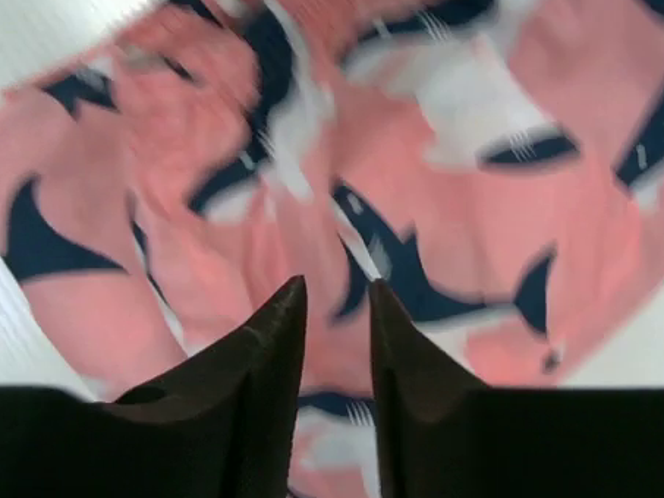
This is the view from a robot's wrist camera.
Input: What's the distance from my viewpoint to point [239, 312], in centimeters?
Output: approx. 26.2 cm
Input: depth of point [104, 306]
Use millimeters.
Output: approx. 256 mm
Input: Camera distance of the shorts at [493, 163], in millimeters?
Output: approx. 257 mm
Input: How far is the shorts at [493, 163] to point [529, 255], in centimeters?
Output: approx. 4.5 cm
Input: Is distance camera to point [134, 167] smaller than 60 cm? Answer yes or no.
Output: yes
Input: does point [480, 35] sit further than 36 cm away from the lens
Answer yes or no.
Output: no
